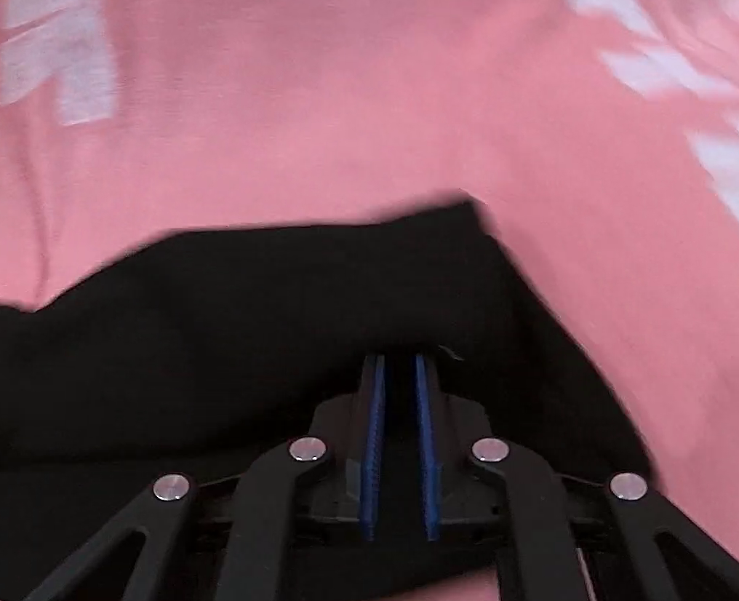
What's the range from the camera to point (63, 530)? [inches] About 6.0 inches.
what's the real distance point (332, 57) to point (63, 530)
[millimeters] About 384 millimeters.
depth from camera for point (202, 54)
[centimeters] About 35.8 centimeters.
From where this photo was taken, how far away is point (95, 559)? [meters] About 0.052 meters.
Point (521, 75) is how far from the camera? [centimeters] About 28.9 centimeters.
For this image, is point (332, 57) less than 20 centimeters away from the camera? No.
